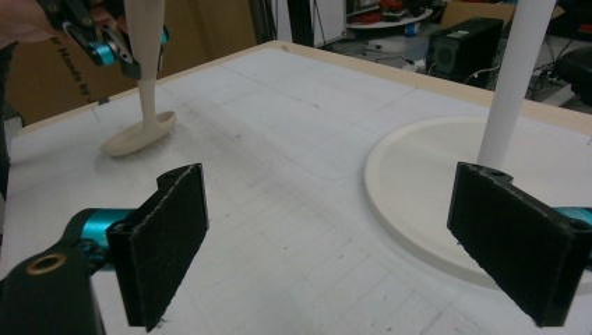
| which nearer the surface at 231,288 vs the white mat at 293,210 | The surface at 231,288. |
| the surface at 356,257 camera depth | 8.9 inches. |
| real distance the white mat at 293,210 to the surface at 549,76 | 78.5 inches. |
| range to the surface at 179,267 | 3.2 inches. |
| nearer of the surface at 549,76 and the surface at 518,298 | The surface at 518,298. |
